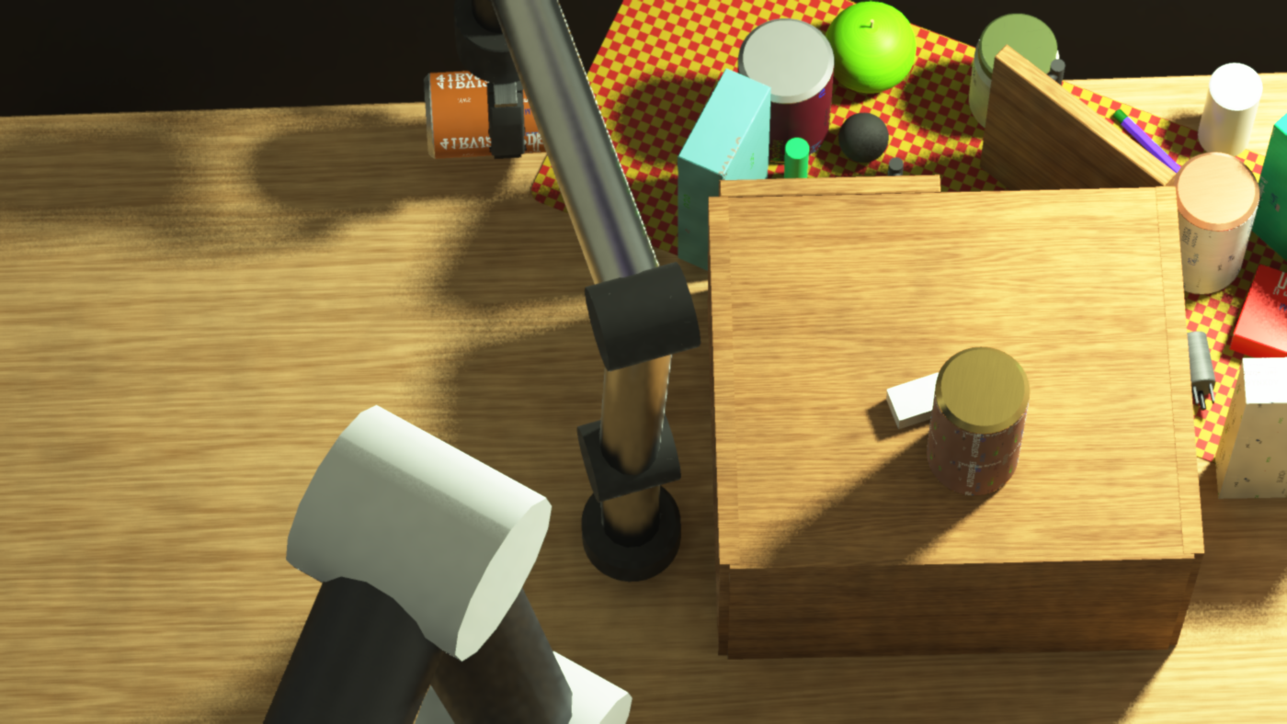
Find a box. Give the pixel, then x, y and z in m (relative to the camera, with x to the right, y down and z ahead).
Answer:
(720,156), at (0.057, -0.153, 3.251)

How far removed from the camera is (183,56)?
13.312 ft

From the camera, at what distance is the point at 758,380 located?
10.383 ft

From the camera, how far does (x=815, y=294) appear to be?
3192 mm

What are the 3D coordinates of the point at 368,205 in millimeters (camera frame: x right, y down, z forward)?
(-217, -123, 3437)

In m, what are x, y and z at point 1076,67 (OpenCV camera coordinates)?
(0.410, -0.279, 4.137)

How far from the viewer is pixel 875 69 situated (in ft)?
11.219

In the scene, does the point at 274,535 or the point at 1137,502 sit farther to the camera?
the point at 274,535

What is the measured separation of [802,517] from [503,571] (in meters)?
0.634

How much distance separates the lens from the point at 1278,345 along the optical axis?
3347mm

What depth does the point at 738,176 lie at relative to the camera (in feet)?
10.834

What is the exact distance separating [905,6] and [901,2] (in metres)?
0.010

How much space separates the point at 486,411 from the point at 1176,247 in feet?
1.804

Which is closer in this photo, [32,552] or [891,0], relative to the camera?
[32,552]

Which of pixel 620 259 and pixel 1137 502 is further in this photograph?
pixel 1137 502

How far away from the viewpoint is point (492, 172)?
3.448 meters

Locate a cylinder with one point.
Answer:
[1229, 109]

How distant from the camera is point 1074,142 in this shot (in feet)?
10.771

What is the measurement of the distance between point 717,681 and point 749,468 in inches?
8.39
